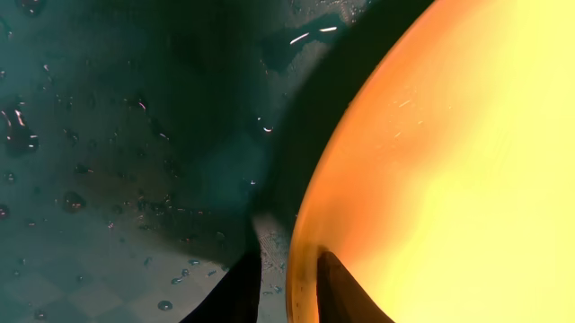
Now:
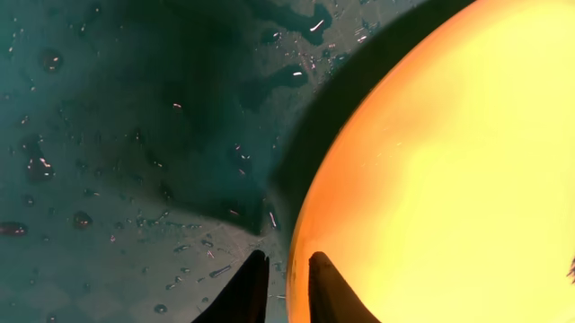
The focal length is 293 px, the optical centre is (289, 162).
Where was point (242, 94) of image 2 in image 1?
[266, 52]
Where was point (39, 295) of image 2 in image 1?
[24, 288]
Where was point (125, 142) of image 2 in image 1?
[124, 108]
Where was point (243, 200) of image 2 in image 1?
[262, 182]
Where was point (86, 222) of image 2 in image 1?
[79, 204]
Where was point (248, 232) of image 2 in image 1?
[267, 220]
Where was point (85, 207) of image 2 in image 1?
[77, 187]
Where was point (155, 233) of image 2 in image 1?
[160, 219]
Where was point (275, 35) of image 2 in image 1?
out of view
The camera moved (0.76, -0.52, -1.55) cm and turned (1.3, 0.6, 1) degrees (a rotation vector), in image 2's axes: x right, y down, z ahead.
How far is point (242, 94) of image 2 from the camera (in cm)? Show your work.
In image 1: (266, 52)
Lens distortion: small
With the camera's turn undone = (266, 52) rotated by (-1.3, -0.6, -1) degrees = (261, 60)
Shift in y = 60 − 94 = -34 px
Pixels from centre = 60 − 162 = -102 px
Depth = (focal length × move down − pixels from centre × move ahead) / shift = (293 × (-0.52) − (-102) × (-1.55)) / (-34) = (-152.36 − 158.1) / (-34) = -310.46 / (-34) = 9.1 cm
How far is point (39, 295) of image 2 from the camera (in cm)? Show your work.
In image 1: (24, 288)
Lens distortion: small
With the camera's turn undone = (24, 288) rotated by (-1.3, -0.6, -1) degrees = (18, 302)
Shift in x = 18 − 39 = -21 px
Pixels from centre = 18 − 289 = -271 px
Depth = (focal length × move right − pixels from centre × move ahead) / shift = (293 × 0.76 − (-271) × (-1.55)) / (-21) = (222.68 − 420.05) / (-21) = -197.37 / (-21) = 9.4 cm
